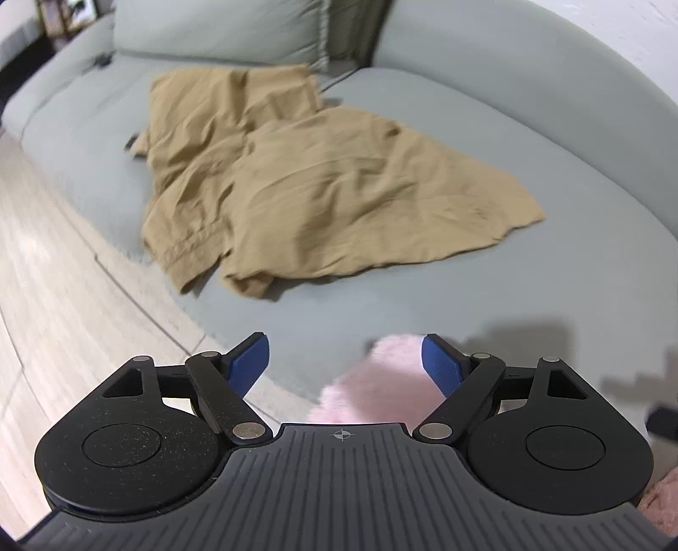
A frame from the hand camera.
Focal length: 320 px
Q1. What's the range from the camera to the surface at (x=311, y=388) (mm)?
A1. ~254 mm

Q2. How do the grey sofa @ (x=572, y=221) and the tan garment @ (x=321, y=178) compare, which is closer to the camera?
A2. the tan garment

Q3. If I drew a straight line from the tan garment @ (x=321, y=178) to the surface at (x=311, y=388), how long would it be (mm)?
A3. ~186 mm

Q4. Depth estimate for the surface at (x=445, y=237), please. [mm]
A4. ~328 mm

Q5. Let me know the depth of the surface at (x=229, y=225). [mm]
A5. ~316 mm

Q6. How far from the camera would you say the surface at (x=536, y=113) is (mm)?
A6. ~516 mm

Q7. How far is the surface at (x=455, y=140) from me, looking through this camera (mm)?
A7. ~465 mm

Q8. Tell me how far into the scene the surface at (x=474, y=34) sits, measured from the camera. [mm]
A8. ~490 mm

